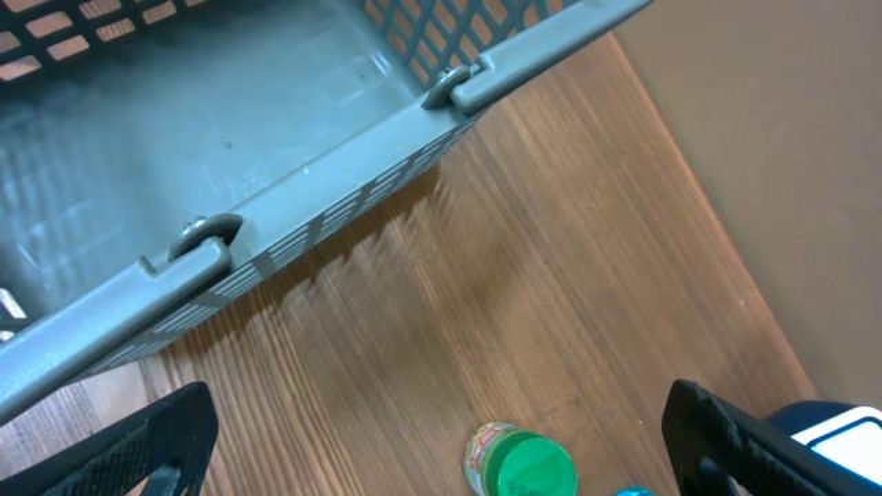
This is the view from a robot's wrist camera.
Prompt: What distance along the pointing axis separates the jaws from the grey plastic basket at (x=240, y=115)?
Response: About 32.9 cm along the axis.

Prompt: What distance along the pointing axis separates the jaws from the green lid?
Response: About 15.7 cm along the axis.

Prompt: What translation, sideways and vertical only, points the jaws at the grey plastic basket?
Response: About 17.6 cm left and 0.6 cm up.

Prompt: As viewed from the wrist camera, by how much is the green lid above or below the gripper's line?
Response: Approximately 22.5 cm down.

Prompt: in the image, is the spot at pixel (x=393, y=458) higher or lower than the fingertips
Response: In the image, the spot at pixel (x=393, y=458) appears lower than the fingertips.

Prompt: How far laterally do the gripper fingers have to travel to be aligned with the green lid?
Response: Best guess: 7.3 cm right.

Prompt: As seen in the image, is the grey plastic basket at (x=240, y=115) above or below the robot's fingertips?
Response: In the image, the grey plastic basket at (x=240, y=115) is above the robot's fingertips.

